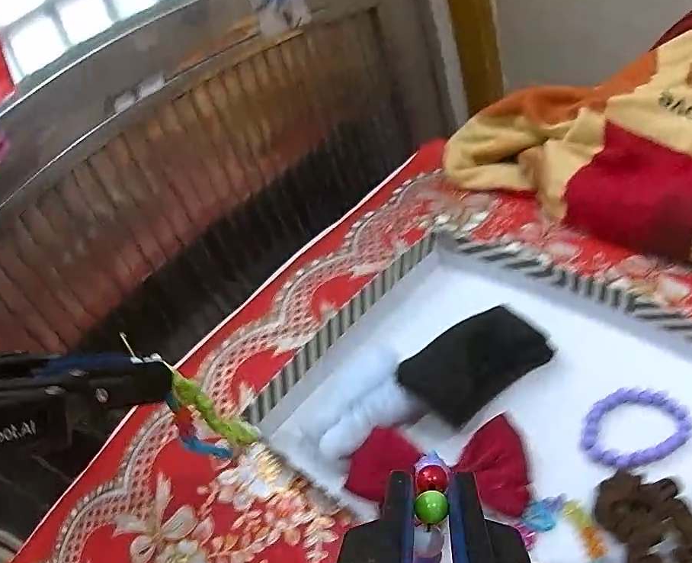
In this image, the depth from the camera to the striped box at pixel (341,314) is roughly 354 mm.
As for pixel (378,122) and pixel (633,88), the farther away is pixel (378,122).
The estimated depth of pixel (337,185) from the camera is 675 mm.
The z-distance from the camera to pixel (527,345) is 298 mm.
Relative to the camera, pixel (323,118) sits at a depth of 619 mm.
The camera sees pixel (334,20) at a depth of 568 mm.
